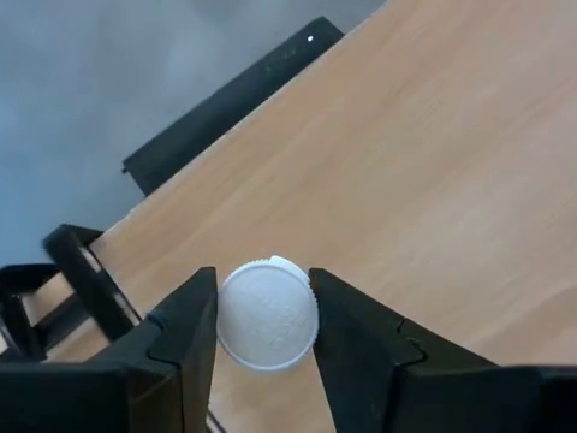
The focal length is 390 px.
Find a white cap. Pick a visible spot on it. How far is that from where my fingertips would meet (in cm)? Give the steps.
Where the fingertips would meet: at (269, 288), depth: about 11.0 cm
White cap: at (267, 301), depth: about 9.6 cm
Forward = object depth - fingertip depth = 9.6 - 11.0 = -1.4 cm
Right of the fingertips: about -0.2 cm
Down from the fingertips: about 0.1 cm
Straight-line distance = sqrt(forward^2 + right^2 + down^2) = sqrt((-1.4)^2 + (-0.2)^2 + 0.1^2) = 1.4 cm
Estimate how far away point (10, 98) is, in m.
1.03
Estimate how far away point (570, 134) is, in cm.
15.3
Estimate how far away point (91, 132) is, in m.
0.98
